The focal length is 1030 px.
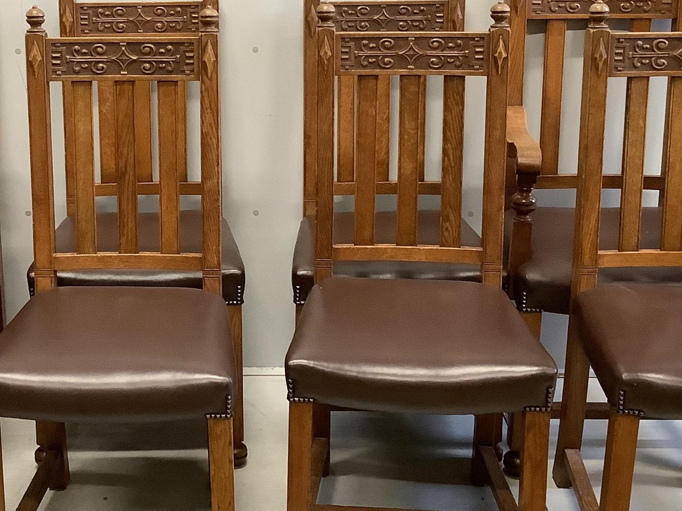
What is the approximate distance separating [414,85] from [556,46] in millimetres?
653

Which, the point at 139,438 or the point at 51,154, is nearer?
the point at 51,154

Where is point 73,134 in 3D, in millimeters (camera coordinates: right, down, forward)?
(-577, -260, 2177)

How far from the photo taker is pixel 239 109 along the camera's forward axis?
284cm

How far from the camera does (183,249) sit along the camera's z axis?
7.92 feet

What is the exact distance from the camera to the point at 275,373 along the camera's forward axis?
3.08 m

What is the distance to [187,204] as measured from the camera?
9.39 feet

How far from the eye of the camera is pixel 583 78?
2472 mm

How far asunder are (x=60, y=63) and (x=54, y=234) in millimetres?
377

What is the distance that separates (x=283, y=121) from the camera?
286cm

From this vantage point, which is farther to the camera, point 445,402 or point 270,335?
point 270,335

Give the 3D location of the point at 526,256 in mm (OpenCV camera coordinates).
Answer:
(420, 0, 2424)

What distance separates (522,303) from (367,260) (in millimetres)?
371

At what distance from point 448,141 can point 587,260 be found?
38 centimetres

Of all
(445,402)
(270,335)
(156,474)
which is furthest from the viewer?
(270,335)

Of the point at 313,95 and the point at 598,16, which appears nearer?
the point at 598,16

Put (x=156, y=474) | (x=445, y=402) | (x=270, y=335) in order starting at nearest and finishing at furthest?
(x=445, y=402) < (x=156, y=474) < (x=270, y=335)

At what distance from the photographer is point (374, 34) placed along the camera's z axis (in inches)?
84.8

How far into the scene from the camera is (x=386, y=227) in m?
2.56

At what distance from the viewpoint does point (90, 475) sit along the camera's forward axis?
2.50 meters

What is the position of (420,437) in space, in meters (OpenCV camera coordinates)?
(0.20, 0.47, 2.75)

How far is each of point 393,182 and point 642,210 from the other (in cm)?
62

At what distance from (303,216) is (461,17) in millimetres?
663
